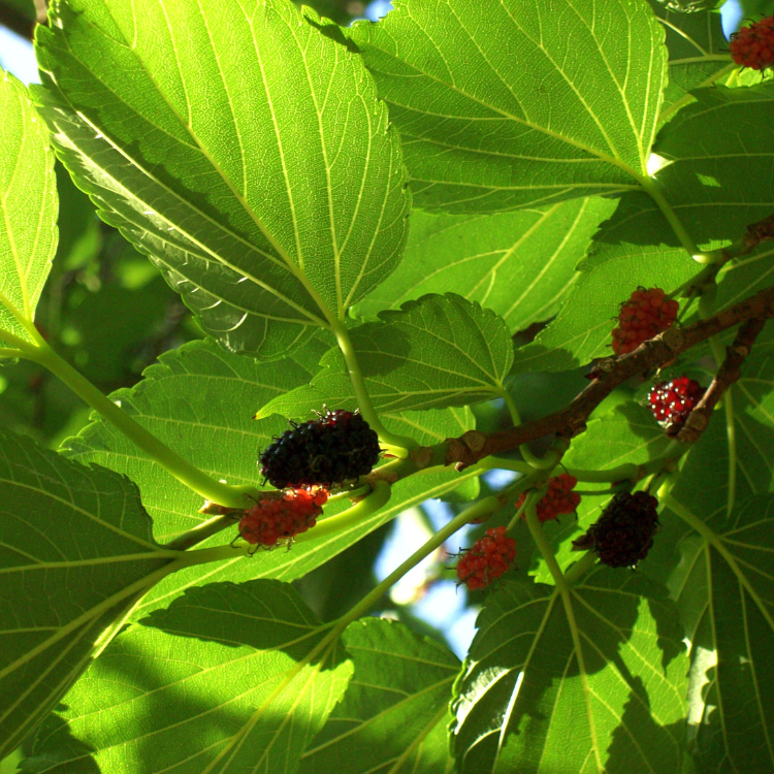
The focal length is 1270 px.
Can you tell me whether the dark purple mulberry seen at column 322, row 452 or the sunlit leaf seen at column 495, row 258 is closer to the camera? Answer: The dark purple mulberry.
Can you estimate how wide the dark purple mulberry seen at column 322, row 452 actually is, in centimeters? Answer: ~1.2 cm.
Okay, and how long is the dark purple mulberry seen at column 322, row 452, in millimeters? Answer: ~21 mm.
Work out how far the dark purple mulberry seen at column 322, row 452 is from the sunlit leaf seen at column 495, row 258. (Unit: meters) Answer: ~0.100 m.
